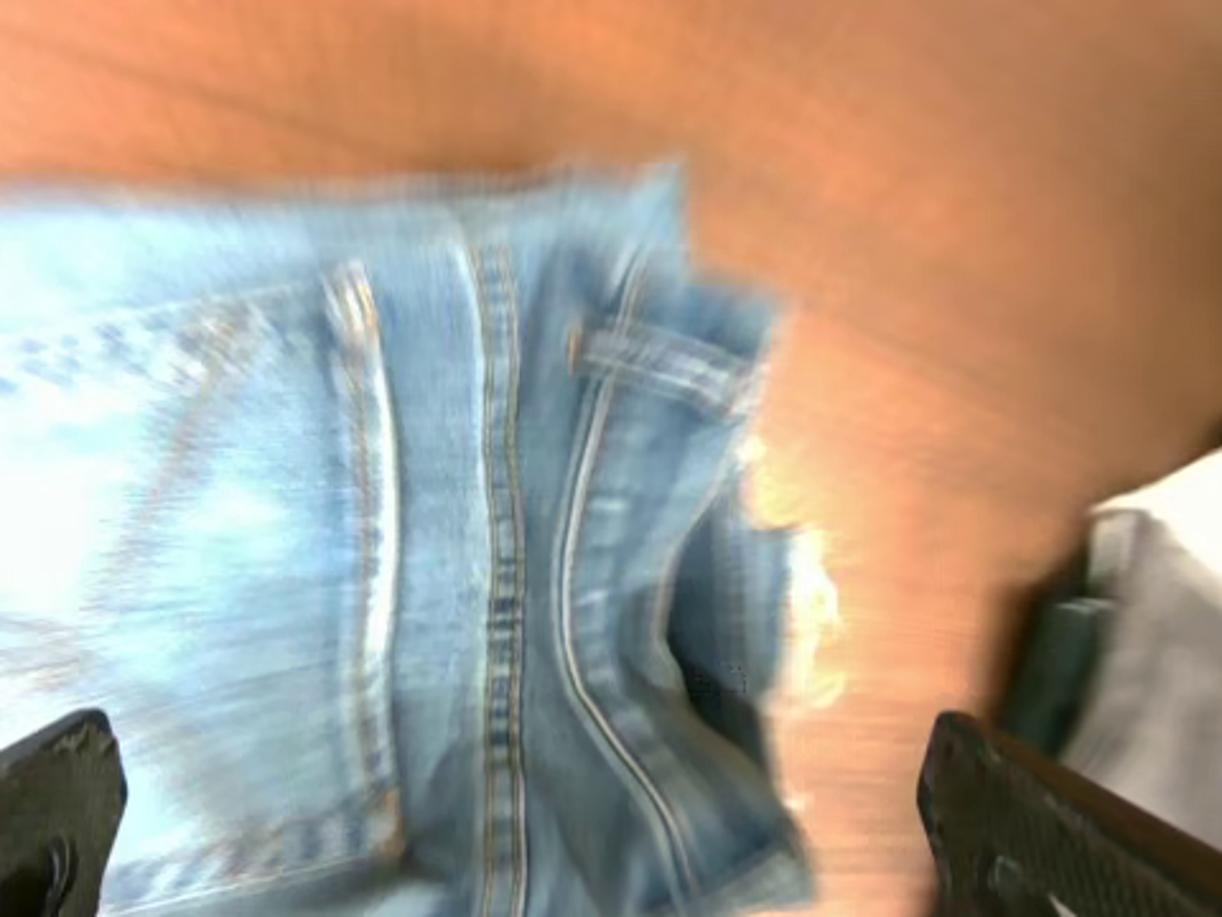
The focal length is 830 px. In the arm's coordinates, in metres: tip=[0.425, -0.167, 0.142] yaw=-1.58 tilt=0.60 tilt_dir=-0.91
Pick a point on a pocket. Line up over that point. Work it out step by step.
Pocket: pixel (105, 485)
Spot straight below the gripper: (263, 527)
Gap right in the picture ≈ -0.039 m
Gap up in the picture ≈ 0.014 m
Picture right, in the arm's axes = (cos(yaw), sin(yaw)) = (cos(-1.58), sin(-1.58)) = (-0.009, -1.000)
Picture up, in the arm's axes = (-sin(yaw), cos(yaw)) = (1.000, -0.009)
Move = gap right × picture right + gap up × picture up = -0.039 × (-0.009, -1.000) + 0.014 × (1.000, -0.009) = (0.014, 0.039) m
New position = tip + move = (0.425, -0.167) + (0.014, 0.039) = (0.439, -0.128) m
Distance to move = √(0.014² + 0.039²) = 0.041 m
Already lined up (within 0.02 m)? 0.041 ≥ 0.02, so no
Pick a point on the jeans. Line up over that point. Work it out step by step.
Jeans: pixel (268, 462)
Spot straight below the gripper: (263, 527)
Gap right in the picture ≈ 0.002 m
Gap up in the picture ≈ 0.018 m
Picture right, in the arm's axes = (cos(yaw), sin(yaw)) = (cos(-1.58), sin(-1.58)) = (-0.009, -1.000)
Picture up, in the arm's axes = (-sin(yaw), cos(yaw)) = (1.000, -0.009)
Move = gap right × picture right + gap up × picture up = 0.002 × (-0.009, -1.000) + 0.018 × (1.000, -0.009) = (0.018, -0.002) m
New position = tip + move = (0.425, -0.167) + (0.018, -0.002) = (0.443, -0.169) m
Distance to move = √(0.018² + (-0.002)²) = 0.018 m
Already lined up (within 0.02 m)? 0.018 < 0.02, so yes
